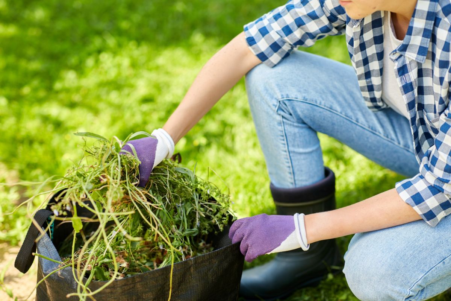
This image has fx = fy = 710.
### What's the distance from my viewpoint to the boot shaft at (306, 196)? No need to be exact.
around 6 ft

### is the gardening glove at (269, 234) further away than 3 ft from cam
yes

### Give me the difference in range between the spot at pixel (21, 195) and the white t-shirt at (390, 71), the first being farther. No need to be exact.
around 2 ft

